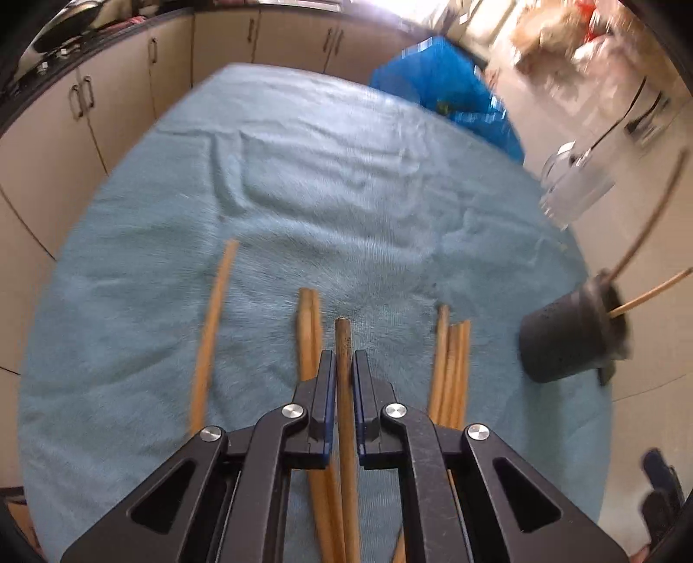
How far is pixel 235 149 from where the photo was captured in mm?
206

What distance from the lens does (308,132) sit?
245mm

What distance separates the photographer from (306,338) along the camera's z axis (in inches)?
5.98

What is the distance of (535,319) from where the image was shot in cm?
20.0

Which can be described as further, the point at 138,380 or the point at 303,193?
the point at 303,193

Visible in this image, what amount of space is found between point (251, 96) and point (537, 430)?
486 millimetres

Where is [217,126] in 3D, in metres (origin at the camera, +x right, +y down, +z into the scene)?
(-0.131, -0.169, 0.215)

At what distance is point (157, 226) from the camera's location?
6.09 inches

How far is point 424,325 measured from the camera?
0.185 meters

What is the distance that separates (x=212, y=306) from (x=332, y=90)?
35.4cm

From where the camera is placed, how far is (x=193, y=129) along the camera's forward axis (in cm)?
20.5

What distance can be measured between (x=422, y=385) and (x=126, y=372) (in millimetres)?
188

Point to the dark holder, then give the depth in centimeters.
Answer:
(568, 342), 15.5 centimeters

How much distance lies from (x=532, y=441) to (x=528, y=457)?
1.7 cm

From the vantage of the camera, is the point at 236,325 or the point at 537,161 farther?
the point at 537,161

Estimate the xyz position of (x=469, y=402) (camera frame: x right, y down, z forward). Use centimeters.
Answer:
(9.3, 8.4, 16.8)

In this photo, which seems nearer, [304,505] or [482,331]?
[304,505]

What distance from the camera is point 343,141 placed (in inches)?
9.97
